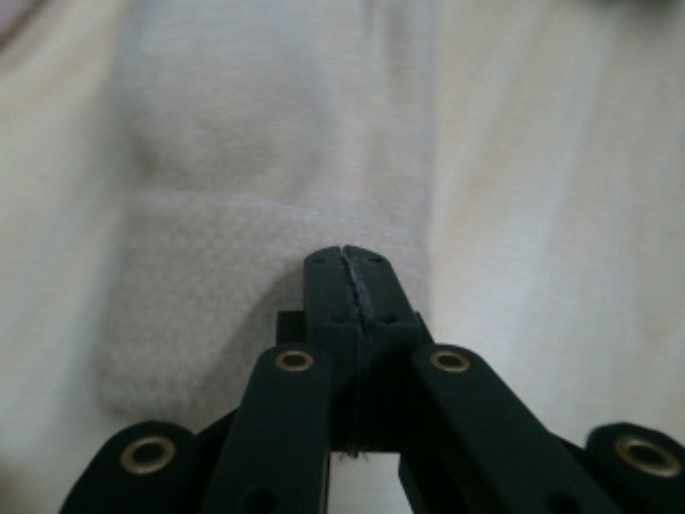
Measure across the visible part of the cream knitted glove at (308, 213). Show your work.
Real span ~ 8.3 cm
Edges: (134, 205), (426, 219)
Span in pixels = sqrt((426 - 134)**2 + (219 - 205)**2) = 292 px
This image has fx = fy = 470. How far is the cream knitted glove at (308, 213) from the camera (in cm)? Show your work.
Distance from the camera = focal length * real span / span in pixels = 470 * 8.3 / 292 = 13.4 cm
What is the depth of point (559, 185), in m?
0.147
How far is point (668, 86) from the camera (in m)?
0.168
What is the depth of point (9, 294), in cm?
11.4
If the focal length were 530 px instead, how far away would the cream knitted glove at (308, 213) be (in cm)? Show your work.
Distance from the camera = focal length * real span / span in pixels = 530 * 8.3 / 292 = 15.1 cm
